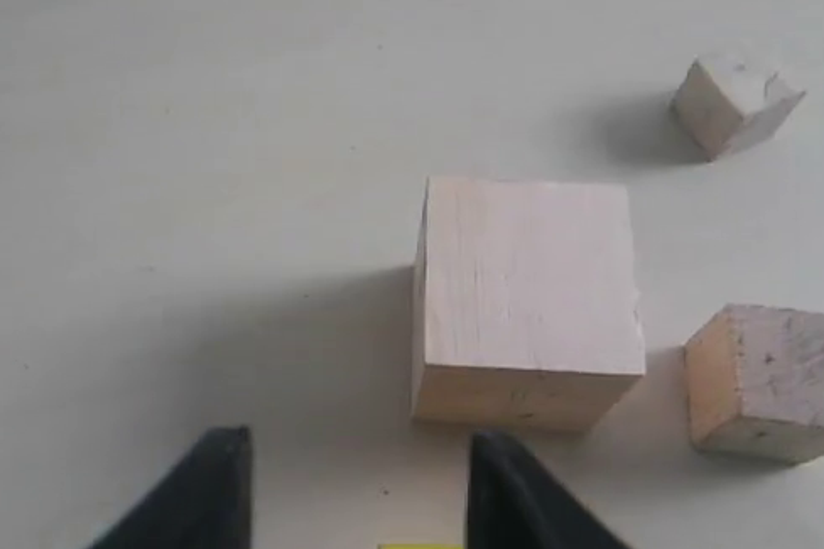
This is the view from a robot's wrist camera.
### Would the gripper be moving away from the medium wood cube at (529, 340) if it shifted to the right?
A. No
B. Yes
A.

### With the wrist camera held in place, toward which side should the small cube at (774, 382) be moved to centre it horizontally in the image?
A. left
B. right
A.

